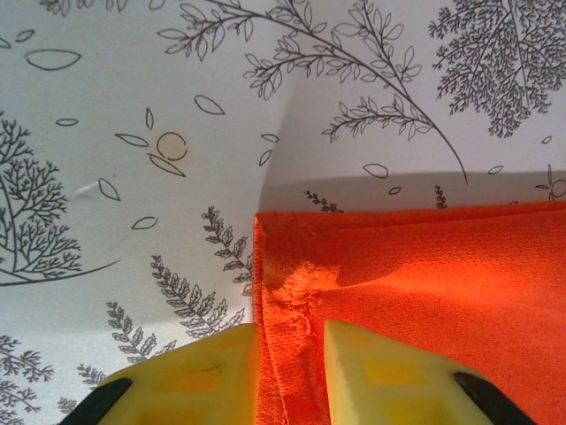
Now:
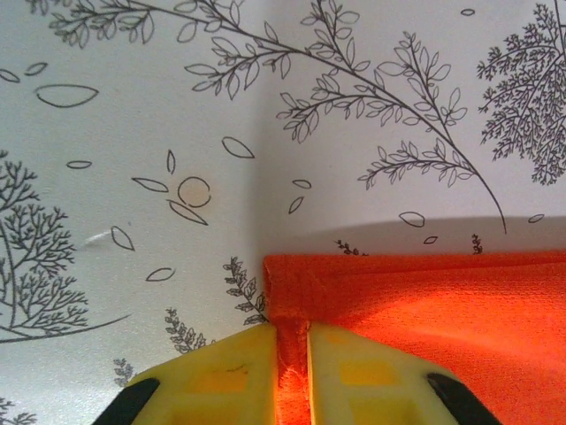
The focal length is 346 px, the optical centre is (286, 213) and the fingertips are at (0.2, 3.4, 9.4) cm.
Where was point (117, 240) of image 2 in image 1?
[104, 191]
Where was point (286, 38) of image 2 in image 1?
[247, 4]
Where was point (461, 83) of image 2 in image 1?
[414, 42]
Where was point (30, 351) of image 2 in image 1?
[32, 293]
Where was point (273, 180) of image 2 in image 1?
[243, 135]
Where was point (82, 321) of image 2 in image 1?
[76, 266]
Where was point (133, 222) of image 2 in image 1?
[117, 174]
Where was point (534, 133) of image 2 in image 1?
[488, 88]
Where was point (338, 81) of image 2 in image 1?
[298, 42]
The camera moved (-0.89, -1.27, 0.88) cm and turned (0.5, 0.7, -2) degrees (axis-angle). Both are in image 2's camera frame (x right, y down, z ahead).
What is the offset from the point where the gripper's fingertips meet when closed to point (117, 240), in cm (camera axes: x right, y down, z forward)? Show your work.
Same point in image 1: (104, 191)
Lens distortion: small
With the camera's turn undone = (104, 191) rotated by (-0.5, -0.7, 2) degrees = (100, 187)
Shift in y = 187 − 240 = -53 px
Pixels from centre = 187 − 213 = -26 px
Depth = (focal length × move down − pixels from centre × move ahead) ÷ shift = (346 × (-1.27) − (-26) × 0.88) ÷ (-53) = (-439.42 − (-22.88)) ÷ (-53) = -416.54 ÷ (-53) = 7.9 cm
Right of the camera = (x − centre x) × depth ÷ focal length = (117 − 286) × 7.9 ÷ 346 = -3.9 cm
Down from the camera = (y − centre y) × depth ÷ focal length = (240 − 213) × 7.9 ÷ 346 = 0.6 cm
From the fingertips = (right, down, depth) − fingertips = (-3.9, 0.6, 7.9) − (0.2, 3.4, 9.4) = (-4.1, -2.8, -1.5) cm
If I closed now, would that point be between the fingertips? no
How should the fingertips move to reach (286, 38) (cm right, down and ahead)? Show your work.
Same point in image 1: (247, 4)
Lens distortion: small
With the camera's turn undone = (247, 4) rotated by (-0.5, -0.7, 2) degrees = (250, 7)
Shift in x = 250 − 286 = -36 px
Pixels from centre = 250 − 286 = -36 px
Depth = (focal length × move right − pixels from centre × move ahead) ÷ shift = (346 × (-0.89) − (-36) × 0.88) ÷ (-36) = (-307.94 − (-31.68)) ÷ (-36) = -276.26 ÷ (-36) = 7.7 cm
Right of the camera = (x − centre x) × depth ÷ focal length = (286 − 286) × 7.7 ÷ 346 = 0.0 cm
Down from the camera = (y − centre y) × depth ÷ focal length = (38 − 213) × 7.7 ÷ 346 = -3.9 cm
From the fingertips = (right, down, depth) − fingertips = (0.0, -3.9, 7.7) − (0.2, 3.4, 9.4) = (-0.2, -7.3, -1.7) cm
If I closed now, would that point be between the fingertips? no
